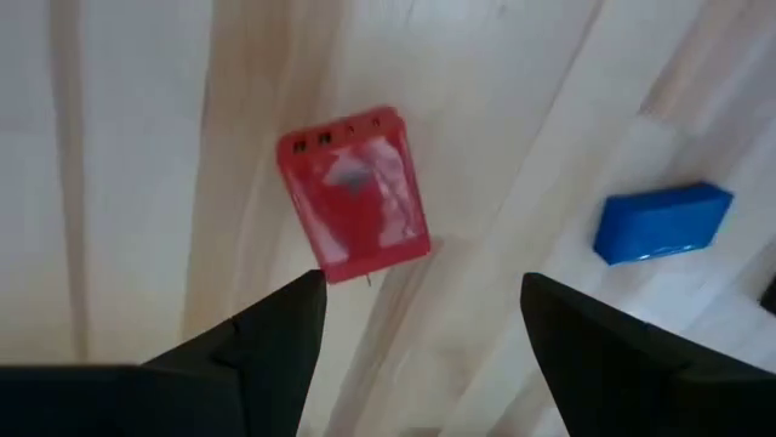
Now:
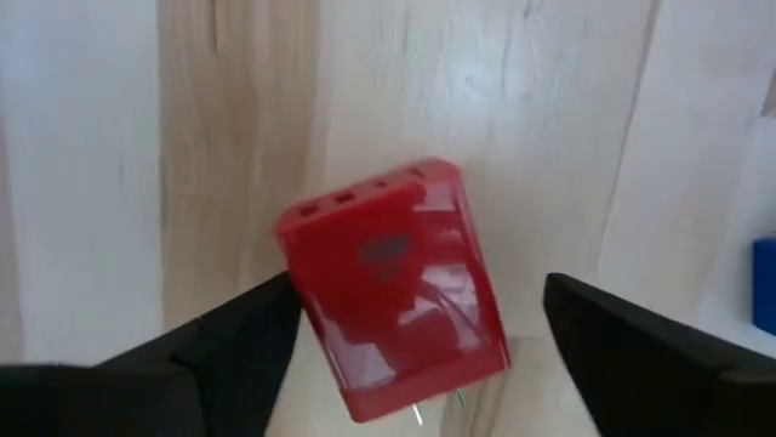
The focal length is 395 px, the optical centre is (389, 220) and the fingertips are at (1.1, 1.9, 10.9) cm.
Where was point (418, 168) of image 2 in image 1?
[379, 118]
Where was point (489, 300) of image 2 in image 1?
[419, 213]
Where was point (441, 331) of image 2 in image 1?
[385, 232]
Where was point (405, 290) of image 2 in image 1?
[364, 208]
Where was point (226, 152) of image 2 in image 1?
[259, 77]
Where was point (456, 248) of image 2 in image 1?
[399, 181]
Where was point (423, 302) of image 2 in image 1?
[376, 215]
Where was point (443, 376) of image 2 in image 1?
[386, 258]
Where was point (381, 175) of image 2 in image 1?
[356, 117]
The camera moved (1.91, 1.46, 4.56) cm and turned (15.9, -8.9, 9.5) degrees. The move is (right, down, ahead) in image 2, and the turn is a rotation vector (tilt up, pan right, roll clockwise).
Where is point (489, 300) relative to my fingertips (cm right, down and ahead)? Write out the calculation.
Match in image 1: (419, 213)
Lens distortion: small
Without the rotation = (419, 213) rotated by (-15.9, 8.9, -9.5) degrees = (492, 315)
Shift in y = 315 − 300 = 15 px
Pixels from centre = 315 − 220 = 95 px
Depth = (focal length × move down − pixels from centre × move ahead) ÷ shift = (395 × 1.46 − 95 × 4.56) ÷ 15 = (576.7 − 433.2) ÷ 15 = 143.5 ÷ 15 = 9.6 cm
Right of the camera = (x − centre x) × depth ÷ focal length = (489 − 389) × 9.6 ÷ 395 = 2.4 cm
Down from the camera = (y − centre y) × depth ÷ focal length = (300 − 220) × 9.6 ÷ 395 = 1.9 cm
From the fingertips = (right, down, depth) − fingertips = (2.4, 1.9, 9.6) − (1.1, 1.9, 10.9) = (1.3, 0.0, -1.3) cm
Would the fingertips close on that exact spot? yes
